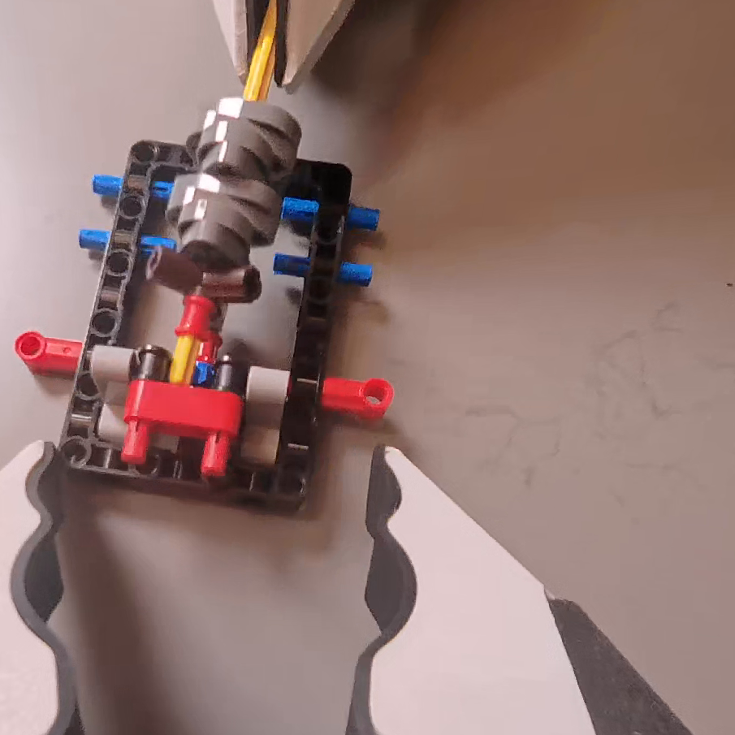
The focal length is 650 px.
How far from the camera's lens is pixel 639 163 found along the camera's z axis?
214 mm

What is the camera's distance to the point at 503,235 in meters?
0.195

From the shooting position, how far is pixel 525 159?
20.7 centimetres

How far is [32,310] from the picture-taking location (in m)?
0.154

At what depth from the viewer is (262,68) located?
0.152 m

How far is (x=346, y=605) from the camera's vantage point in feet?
0.465

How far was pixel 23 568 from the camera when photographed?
8.2 cm

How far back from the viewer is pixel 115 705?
0.392 ft
